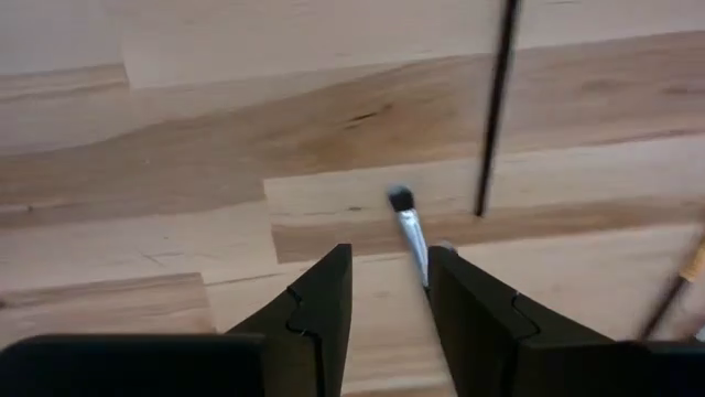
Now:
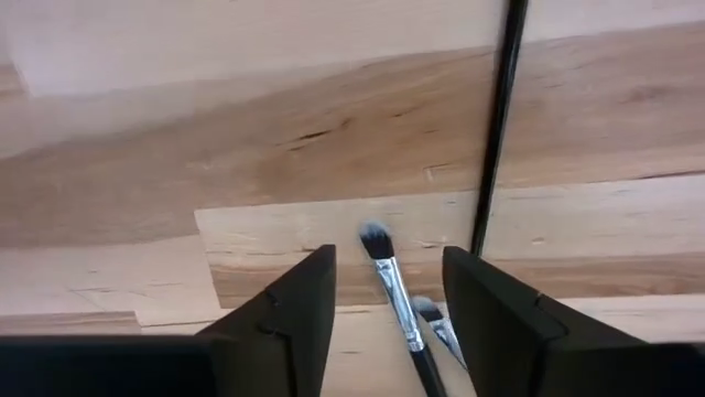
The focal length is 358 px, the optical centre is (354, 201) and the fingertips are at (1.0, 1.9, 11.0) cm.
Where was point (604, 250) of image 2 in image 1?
[568, 199]
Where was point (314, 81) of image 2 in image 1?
[365, 76]
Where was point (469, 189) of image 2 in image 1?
[476, 156]
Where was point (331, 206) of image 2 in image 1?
[373, 172]
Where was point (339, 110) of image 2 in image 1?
[382, 98]
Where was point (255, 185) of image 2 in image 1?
[313, 158]
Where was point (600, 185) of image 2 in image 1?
[566, 150]
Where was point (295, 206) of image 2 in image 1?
[345, 173]
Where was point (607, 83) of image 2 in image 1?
[571, 78]
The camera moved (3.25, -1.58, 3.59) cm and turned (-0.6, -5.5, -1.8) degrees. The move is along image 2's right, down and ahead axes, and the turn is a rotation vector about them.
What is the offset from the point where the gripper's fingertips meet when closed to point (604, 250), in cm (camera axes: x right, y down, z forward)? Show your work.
Match in image 1: (568, 199)
Lens distortion: small
Without the rotation = (568, 199) rotated by (0.6, 5.5, 1.8) degrees = (618, 203)
Disparity in y = 203 - 250 = -47 px
Pixels from centre = 203 - 201 = 2 px
Depth = (focal length * move down - pixels from centre * move ahead) / disparity = (358 * (-1.58) - 2 * 3.59) / (-47) = (-565.64 - 7.18) / (-47) = -572.82 / (-47) = 12.2 cm
Right of the camera = (x - centre x) * depth / focal length = (604 - 354) * 12.2 / 358 = 8.5 cm
Down from the camera = (y - centre y) * depth / focal length = (250 - 201) * 12.2 / 358 = 1.7 cm
From the fingertips = (right, down, depth) - fingertips = (8.5, 1.7, 12.2) - (1.0, 1.9, 11.0) = (7.5, -0.2, 1.2) cm
Is that point where the fingertips would close? no
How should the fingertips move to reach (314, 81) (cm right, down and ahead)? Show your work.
Match in image 1: (365, 76)
Lens distortion: small
Without the rotation = (365, 76) rotated by (0.6, 5.5, 1.8) degrees = (404, 72)
Disparity in x = 404 - 314 = 90 px
Pixels from centre = 404 - 354 = 50 px
Depth = (focal length * move right - pixels from centre * move ahead) / disparity = (358 * 3.25 - 50 * 3.59) / 90 = (1163.5 - 179.5) / 90 = 984 / 90 = 10.9 cm
Right of the camera = (x - centre x) * depth / focal length = (314 - 354) * 10.9 / 358 = -1.2 cm
Down from the camera = (y - centre y) * depth / focal length = (81 - 201) * 10.9 / 358 = -3.7 cm
From the fingertips = (right, down, depth) - fingertips = (-1.2, -3.7, 10.9) - (1.0, 1.9, 11.0) = (-2.2, -5.6, -0.1) cm
Is that point where the fingertips would close? no
